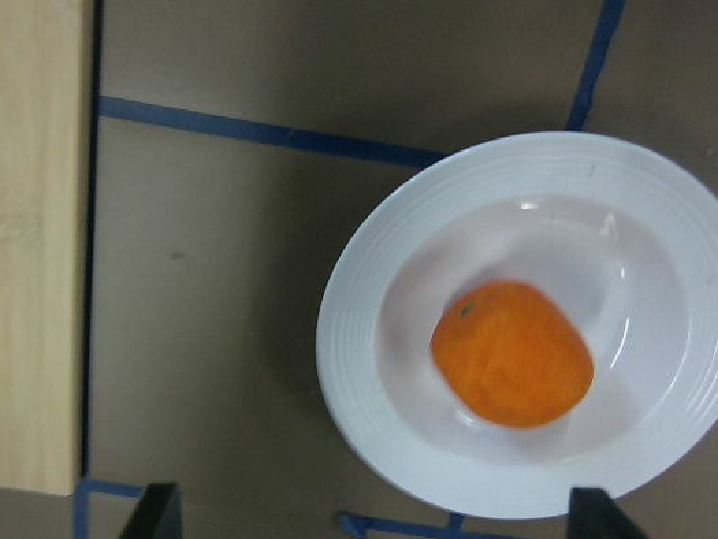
Which way, right or left, is the correct direction to pan the camera to centre the plate at x=588, y=218? right
Someone sharing the camera's viewpoint is told to glance toward the orange at x=506, y=350. With 12 o'clock straight ahead, should they glance nearer 3 o'clock or 9 o'clock? 3 o'clock
For the quickest grab of the plate at x=588, y=218, should the gripper parked at the left or right edge of the picture be used? right
